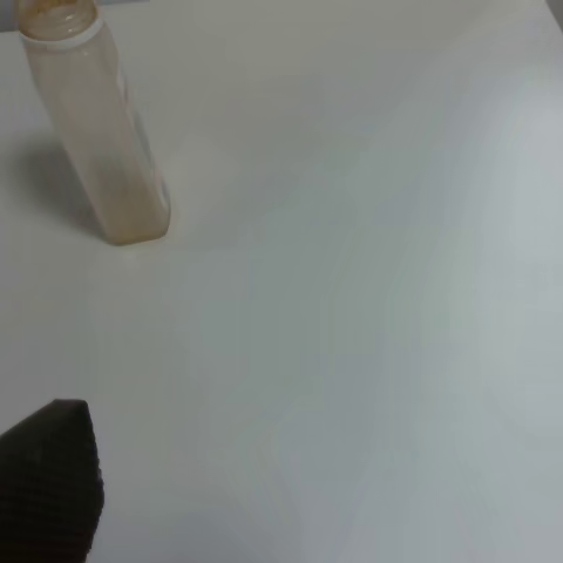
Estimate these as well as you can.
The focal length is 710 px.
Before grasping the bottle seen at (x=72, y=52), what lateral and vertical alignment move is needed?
left: 14.5 cm and up: 4.1 cm

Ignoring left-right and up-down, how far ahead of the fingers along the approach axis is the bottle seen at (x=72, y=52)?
27.9 cm

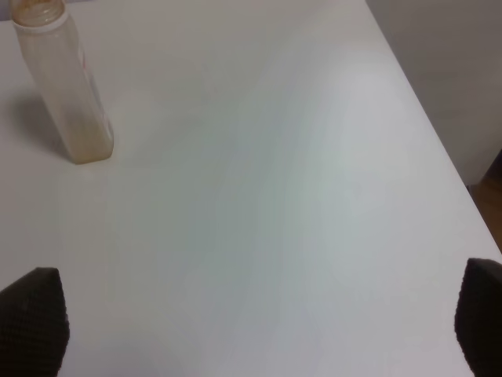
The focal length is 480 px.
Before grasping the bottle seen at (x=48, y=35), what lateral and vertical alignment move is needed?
left: 14.6 cm and up: 4.1 cm

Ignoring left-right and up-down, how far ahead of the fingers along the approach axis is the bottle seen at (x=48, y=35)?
27.9 cm

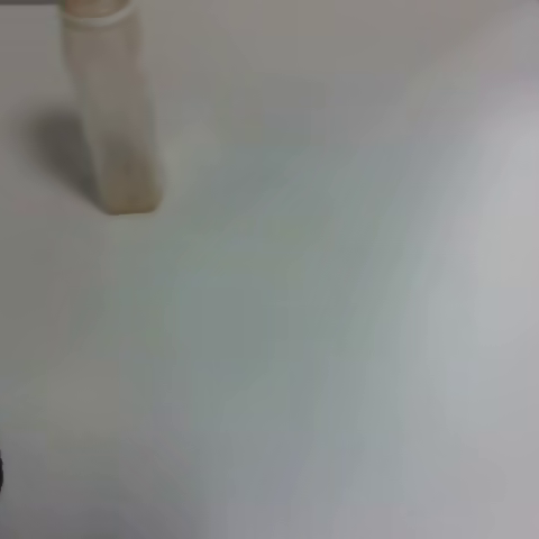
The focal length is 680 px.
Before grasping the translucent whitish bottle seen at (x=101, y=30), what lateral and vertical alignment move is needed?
left: 8.1 cm and up: 5.0 cm

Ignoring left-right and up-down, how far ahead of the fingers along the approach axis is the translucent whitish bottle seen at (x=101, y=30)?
29.2 cm

